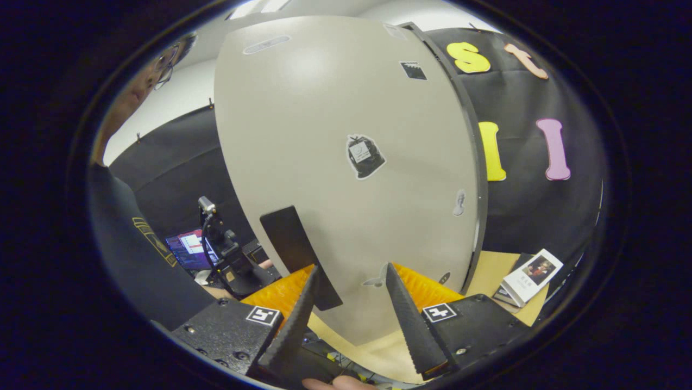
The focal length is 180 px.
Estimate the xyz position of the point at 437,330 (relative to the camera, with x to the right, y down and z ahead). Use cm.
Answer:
(4.1, 6.5, 4.7)

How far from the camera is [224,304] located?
5.9 centimetres

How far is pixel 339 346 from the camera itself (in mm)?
305

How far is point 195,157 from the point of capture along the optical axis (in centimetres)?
69.2

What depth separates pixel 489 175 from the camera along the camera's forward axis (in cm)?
60.7

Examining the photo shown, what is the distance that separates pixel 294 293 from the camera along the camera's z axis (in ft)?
0.313

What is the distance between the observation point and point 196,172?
0.709 m

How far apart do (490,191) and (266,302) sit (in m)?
0.889

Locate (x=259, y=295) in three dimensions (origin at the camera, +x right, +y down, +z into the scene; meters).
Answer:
(-0.055, 0.071, 0.087)

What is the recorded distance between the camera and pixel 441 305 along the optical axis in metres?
0.066

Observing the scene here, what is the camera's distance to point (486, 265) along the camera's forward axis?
0.504 m

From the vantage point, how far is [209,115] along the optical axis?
0.671 m

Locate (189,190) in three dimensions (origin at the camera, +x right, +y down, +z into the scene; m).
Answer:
(-0.874, -0.059, 0.708)
